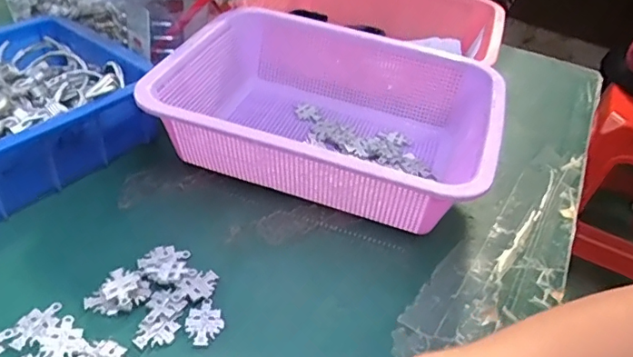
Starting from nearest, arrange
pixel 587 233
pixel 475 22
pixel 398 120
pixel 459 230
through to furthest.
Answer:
pixel 459 230 < pixel 398 120 < pixel 475 22 < pixel 587 233

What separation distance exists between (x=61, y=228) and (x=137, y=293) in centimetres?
10.0

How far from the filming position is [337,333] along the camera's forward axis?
1.204ft

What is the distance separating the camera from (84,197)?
442 mm

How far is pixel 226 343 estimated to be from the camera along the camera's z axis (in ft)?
1.141

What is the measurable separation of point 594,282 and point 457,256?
4.189 ft

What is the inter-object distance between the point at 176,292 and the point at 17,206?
15.8cm

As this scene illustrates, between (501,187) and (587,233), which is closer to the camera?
(501,187)

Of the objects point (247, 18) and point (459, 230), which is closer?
point (459, 230)

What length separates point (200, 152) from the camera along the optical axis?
0.465 m

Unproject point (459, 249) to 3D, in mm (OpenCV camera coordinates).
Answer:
(121, 60, 444)

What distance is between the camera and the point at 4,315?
348 millimetres

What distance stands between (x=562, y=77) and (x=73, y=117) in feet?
1.937

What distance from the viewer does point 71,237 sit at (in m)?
0.405

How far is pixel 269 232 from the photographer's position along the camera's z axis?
434 mm

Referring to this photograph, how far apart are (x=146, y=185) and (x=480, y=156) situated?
28.8cm

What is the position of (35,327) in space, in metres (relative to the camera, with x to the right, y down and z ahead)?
(-0.185, 0.098, 0.339)

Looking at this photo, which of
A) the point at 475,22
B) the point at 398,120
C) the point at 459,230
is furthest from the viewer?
the point at 475,22

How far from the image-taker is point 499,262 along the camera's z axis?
43.7cm

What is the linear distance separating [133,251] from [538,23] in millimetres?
2022

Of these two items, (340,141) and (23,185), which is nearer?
(23,185)

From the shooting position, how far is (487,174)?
0.388 metres

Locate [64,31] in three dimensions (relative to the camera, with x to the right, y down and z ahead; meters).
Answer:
(-0.259, -0.151, 0.528)
